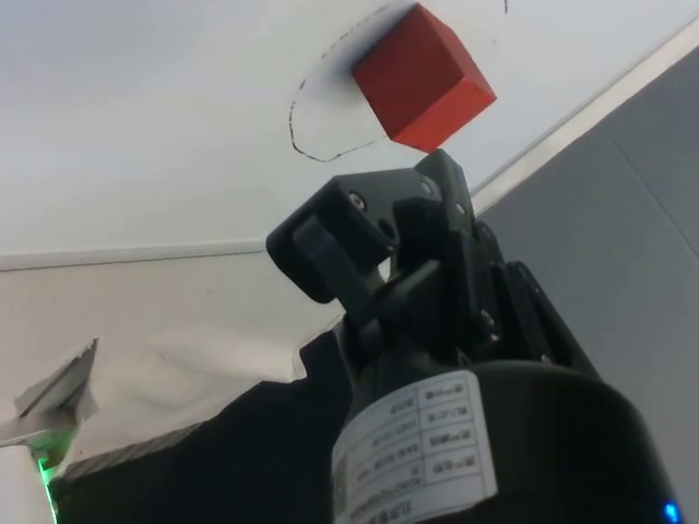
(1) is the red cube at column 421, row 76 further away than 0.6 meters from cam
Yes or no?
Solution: no
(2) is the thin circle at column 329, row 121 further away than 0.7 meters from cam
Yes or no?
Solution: no
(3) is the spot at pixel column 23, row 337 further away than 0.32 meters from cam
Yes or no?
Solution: yes
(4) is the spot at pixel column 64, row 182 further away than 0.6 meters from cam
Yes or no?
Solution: no
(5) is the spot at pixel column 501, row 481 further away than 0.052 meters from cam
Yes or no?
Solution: yes
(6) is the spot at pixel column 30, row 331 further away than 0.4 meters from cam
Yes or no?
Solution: yes
